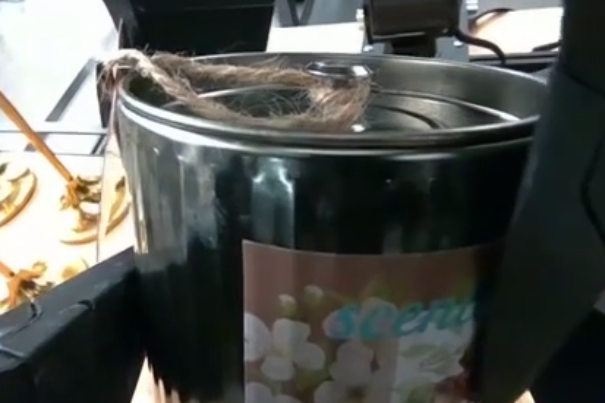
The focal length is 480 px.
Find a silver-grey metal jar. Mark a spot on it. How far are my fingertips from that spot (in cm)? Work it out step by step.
Where the fingertips would meet: at (335, 273), depth ≈ 11.0 cm
Silver-grey metal jar: at (374, 195), depth ≈ 5.8 cm
Forward = object depth − fingertip depth = 5.8 − 11.0 = -5.2 cm
Right of the fingertips ≈ 0.0 cm
Down from the fingertips ≈ -1.8 cm
Distance = √(forward² + right² + down²) = √((-5.2)² + 0.0² + (-1.8)²) = 5.5 cm
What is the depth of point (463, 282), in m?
0.07
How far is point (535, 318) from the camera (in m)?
0.06
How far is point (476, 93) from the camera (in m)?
0.10
